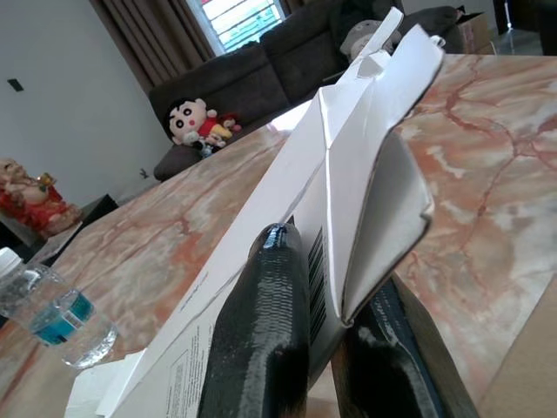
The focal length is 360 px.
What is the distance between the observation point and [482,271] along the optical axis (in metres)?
0.230

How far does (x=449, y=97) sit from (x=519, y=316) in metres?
0.365

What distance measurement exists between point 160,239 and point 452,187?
1.389 ft

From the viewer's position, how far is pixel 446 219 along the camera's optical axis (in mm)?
284

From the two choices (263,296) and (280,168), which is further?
(280,168)

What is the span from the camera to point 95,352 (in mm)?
342

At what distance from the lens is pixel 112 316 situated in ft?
1.387

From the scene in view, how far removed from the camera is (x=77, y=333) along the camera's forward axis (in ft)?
1.079

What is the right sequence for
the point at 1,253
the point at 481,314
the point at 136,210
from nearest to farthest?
the point at 481,314 → the point at 1,253 → the point at 136,210

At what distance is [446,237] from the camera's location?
10.60 inches

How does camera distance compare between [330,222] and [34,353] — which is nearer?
[330,222]

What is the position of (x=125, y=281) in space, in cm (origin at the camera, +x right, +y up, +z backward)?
(-21.6, -10.2, -48.9)

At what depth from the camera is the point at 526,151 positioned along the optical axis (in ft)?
1.003

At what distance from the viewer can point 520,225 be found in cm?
24.5

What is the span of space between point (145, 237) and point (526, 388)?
1.832 ft

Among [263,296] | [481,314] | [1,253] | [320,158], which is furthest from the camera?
[1,253]

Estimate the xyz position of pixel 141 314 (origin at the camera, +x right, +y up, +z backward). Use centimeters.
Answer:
(-15.5, -11.8, -39.1)

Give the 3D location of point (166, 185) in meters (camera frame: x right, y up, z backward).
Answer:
(-0.264, 0.052, -0.815)

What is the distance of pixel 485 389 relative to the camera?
0.567 feet

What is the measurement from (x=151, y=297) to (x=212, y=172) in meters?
0.356

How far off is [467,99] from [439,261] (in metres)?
0.287

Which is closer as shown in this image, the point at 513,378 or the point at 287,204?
the point at 287,204

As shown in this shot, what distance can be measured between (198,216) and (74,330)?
10.27 inches
